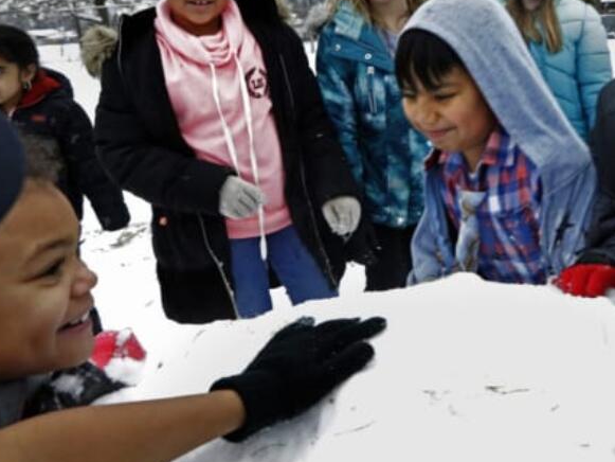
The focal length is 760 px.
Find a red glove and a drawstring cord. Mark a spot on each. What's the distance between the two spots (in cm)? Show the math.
Red glove: at (600, 282), depth: about 82.0 cm
Drawstring cord: at (250, 137), depth: about 140.6 cm
Difference across the image: about 53.4 cm
Depth difference = 140.6 - 82.0 = 58.6 cm
Total distance = sqrt(difference across the image^2 + depth difference^2) = sqrt(53.4^2 + 58.6^2) = 79.3 cm
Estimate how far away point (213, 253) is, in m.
1.424
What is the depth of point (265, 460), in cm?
62.3
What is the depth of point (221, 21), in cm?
142.3
